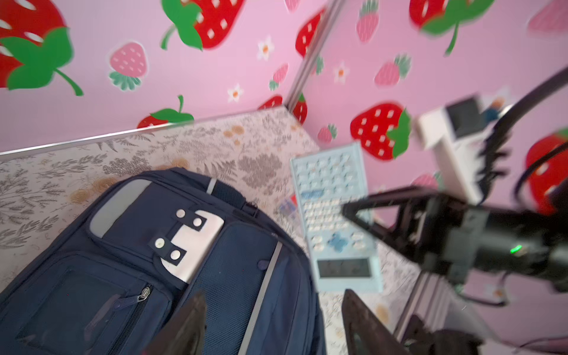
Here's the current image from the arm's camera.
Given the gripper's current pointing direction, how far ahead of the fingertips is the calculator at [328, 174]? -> 5.6 inches or so.
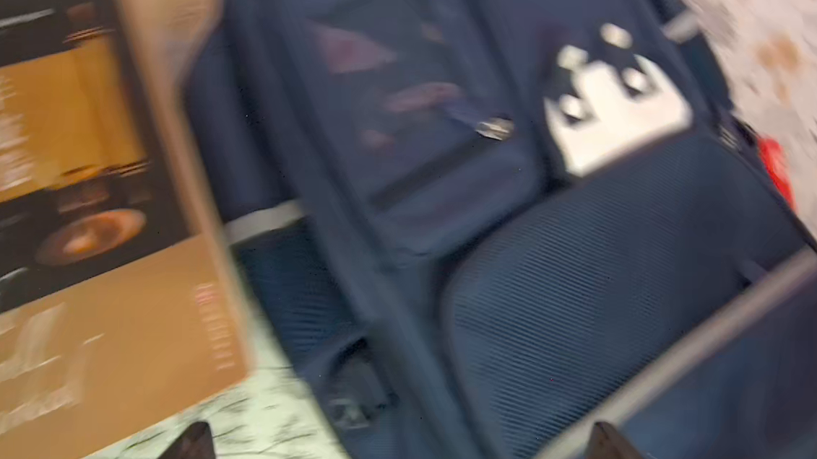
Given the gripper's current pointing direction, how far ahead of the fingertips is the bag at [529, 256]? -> 5.8 inches or so.
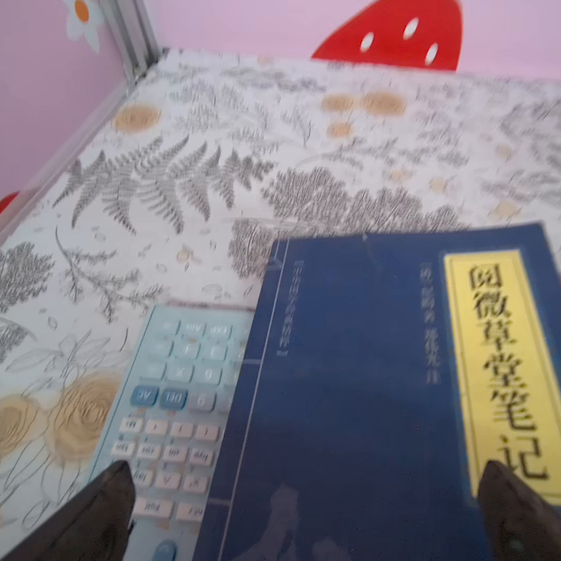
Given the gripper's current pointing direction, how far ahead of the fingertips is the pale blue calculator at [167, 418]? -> 2.3 inches or so.
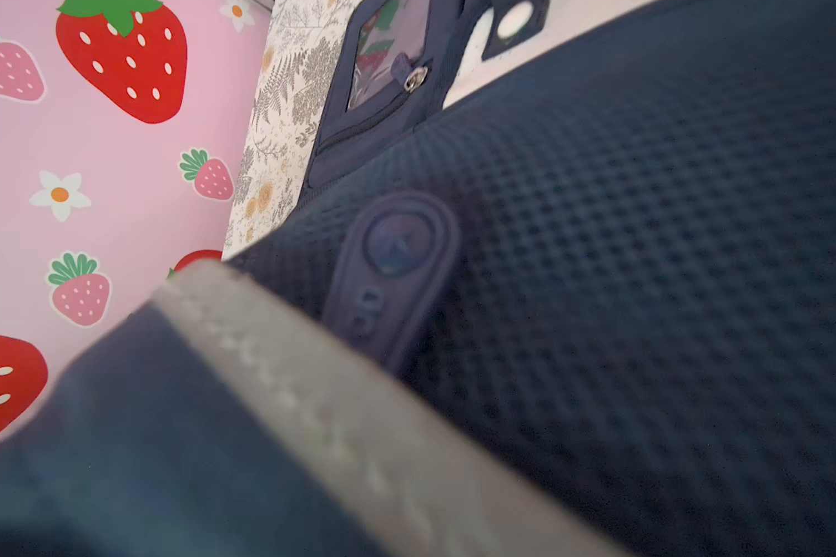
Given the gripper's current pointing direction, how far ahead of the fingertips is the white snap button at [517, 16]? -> 3.9 inches or so.
